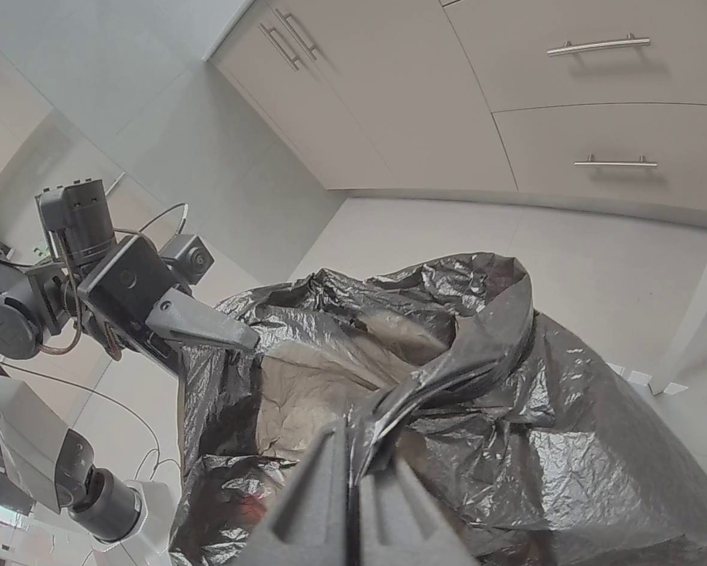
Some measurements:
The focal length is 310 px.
What's the range from the camera to the point at (405, 27), in millimeters? A rough figure will do. -> 457 mm, roughly.
distance from camera to the point at (202, 207), in millimeters? A rough figure will do. -> I'd say 953 mm.
Compared to the point at (614, 335), how much farther from the lens is the point at (134, 373), in millimeters? A rough figure will do. -> Something like 1240 mm.
I want to know how far the point at (499, 162) is from the camera. Use millimeters. A rough figure will do. -> It's roughly 629 mm from the lens.
The point at (525, 204) — depth, in millimeters? A rough figure will do. -> It's roughly 773 mm from the lens.
I'd like the distance from the camera to the point at (481, 231). Use millimeters. A rough figure will do. -> Approximately 821 mm.
